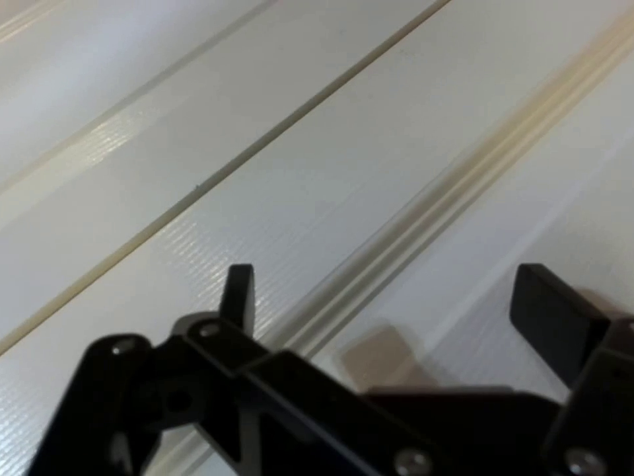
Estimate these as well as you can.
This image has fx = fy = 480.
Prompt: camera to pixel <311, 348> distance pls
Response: 19 centimetres

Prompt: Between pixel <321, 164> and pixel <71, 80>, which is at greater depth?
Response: Pixel <71, 80>

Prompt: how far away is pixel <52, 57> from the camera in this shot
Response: 38 centimetres

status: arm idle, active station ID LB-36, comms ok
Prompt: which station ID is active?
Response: LB-36

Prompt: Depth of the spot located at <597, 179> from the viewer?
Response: 21 centimetres

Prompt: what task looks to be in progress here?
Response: Can't tell for sure; the open gripper is just over a pale grooved surface with nothing held.

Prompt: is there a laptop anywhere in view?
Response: No, no laptop.

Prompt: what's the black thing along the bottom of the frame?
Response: That looks like the robot's own gripper, with black jaws and visible screws.

